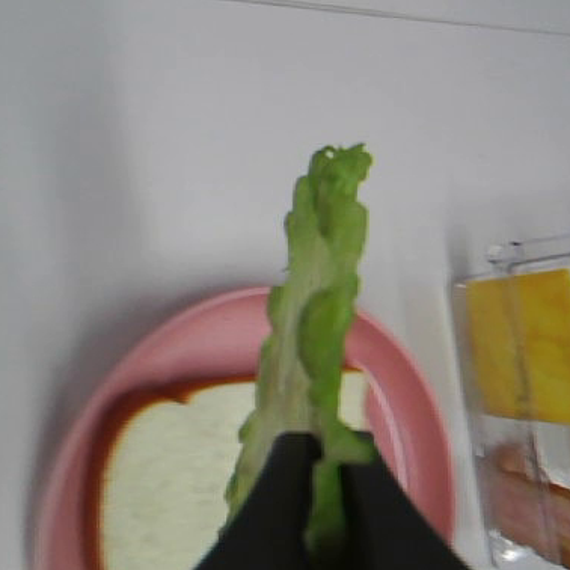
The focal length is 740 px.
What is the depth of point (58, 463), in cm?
28.0
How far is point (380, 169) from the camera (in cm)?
42.3
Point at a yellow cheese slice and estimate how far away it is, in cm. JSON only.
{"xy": [530, 352], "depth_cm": 39.7}
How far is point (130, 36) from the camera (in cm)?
34.3
